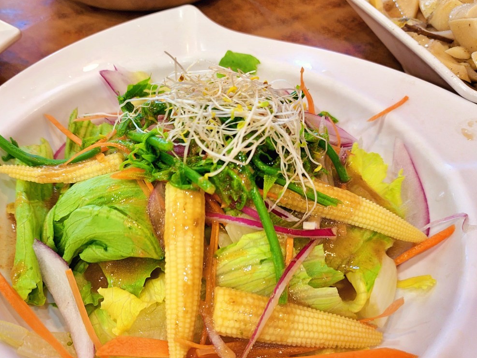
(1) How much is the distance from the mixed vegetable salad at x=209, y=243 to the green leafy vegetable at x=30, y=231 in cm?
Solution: 7.0 centimeters
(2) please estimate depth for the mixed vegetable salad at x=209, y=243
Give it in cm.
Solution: Roughly 16.0 centimeters from the viewpoint.
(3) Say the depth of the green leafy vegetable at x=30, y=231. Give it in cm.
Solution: Roughly 17.0 centimeters from the viewpoint.
